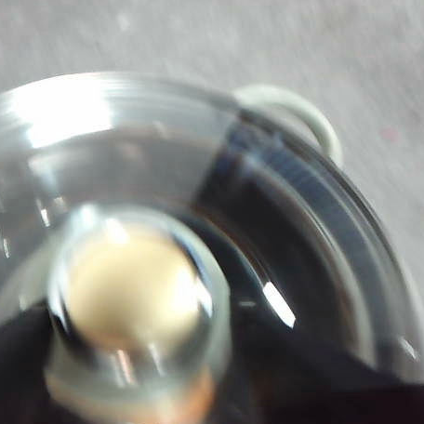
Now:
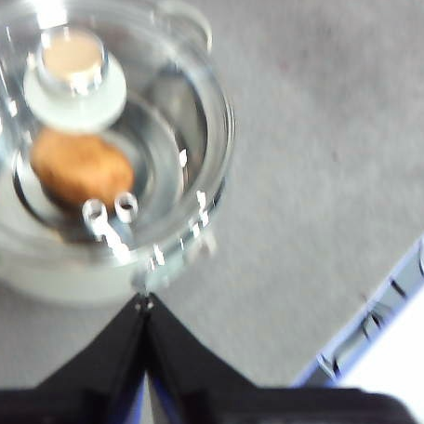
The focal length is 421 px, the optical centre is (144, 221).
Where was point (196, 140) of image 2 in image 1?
hidden
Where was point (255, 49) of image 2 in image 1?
[346, 113]
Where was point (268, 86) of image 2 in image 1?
[371, 168]
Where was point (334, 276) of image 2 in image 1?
out of view
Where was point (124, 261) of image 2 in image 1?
out of view
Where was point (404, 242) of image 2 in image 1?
out of view
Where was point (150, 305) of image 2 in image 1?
on the gripper
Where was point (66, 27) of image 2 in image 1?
[99, 143]
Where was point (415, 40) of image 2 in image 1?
out of view
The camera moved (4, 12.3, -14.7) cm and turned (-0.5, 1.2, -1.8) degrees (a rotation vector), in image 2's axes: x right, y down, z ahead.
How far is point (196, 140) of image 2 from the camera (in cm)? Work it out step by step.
Same point in image 1: hidden, so can't triangulate
Depth ~ 37.3 cm
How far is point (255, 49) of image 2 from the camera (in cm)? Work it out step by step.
Same point in image 1: (346, 113)
Lens distortion: small
Corrected for the turn = (346, 113) rotated by (0.5, -1.2, 1.8) degrees = (339, 116)
Disparity in x = 339 - 255 = 84 px
Pixels from centre = 339 - 144 = 195 px
Depth = (focal length * move right - pixels from centre * move ahead) / disparity = (421 * 4 - 195 * (-14.7)) / 84 = (1684 - (-2866.5)) / 84 = 4550.5 / 84 = 54.2 cm
